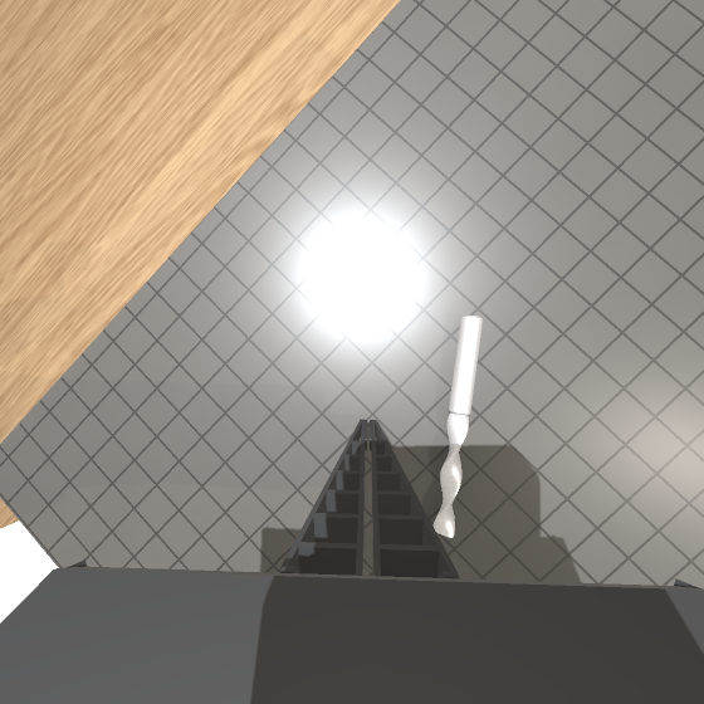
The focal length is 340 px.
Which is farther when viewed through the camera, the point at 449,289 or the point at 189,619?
the point at 449,289

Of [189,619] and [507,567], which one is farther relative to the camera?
[507,567]

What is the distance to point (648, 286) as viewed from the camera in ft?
0.533

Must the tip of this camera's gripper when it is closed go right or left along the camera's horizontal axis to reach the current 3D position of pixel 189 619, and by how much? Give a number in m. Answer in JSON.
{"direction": "left", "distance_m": 0.037}

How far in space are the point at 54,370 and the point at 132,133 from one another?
738 millimetres

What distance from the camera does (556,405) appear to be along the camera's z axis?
0.166 metres

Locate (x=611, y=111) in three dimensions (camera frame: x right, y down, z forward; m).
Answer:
(0.127, -0.118, 0.166)

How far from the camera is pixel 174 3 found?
0.992m

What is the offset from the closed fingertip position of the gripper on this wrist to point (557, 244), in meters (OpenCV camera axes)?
(0.093, -0.090, -0.004)

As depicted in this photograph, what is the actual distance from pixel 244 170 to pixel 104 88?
0.516m

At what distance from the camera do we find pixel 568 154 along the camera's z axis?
0.550ft

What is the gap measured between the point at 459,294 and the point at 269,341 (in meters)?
0.102

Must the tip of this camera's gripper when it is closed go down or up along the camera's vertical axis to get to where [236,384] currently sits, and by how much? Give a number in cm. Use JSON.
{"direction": "up", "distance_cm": 1.9}

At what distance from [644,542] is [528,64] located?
0.789 ft

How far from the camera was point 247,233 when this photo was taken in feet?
0.609

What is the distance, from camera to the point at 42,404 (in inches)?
7.77

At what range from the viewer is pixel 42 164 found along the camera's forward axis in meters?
1.030

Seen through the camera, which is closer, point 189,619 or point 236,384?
point 189,619

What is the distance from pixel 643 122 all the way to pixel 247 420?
248 millimetres

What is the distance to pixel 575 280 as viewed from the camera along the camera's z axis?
0.545 feet

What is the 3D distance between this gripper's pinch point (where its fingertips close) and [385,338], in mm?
45

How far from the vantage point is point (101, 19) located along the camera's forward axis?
1.018 meters

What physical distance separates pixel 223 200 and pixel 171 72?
46.34 inches

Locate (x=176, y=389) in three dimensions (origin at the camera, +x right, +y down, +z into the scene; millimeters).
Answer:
(-98, 21, 188)

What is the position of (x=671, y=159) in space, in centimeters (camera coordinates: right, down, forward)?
(15.4, -9.3, 16.2)
